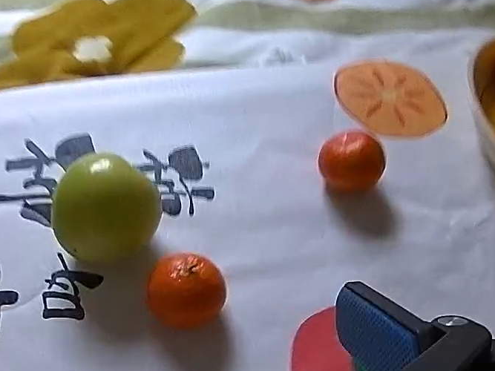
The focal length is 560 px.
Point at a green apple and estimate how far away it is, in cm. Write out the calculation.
Location: (107, 211)
Opposite edges: (59, 181), (149, 241)
Apparent span = √((149 − 59)² + (241 − 181)²) = 108 px
True span ≈ 5.4 cm
Depth = focal length × true span ÷ apparent span = 560 × 5.4 ÷ 108 = 28.0 cm
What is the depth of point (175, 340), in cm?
25.9
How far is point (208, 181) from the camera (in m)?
0.33
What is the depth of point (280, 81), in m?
0.38
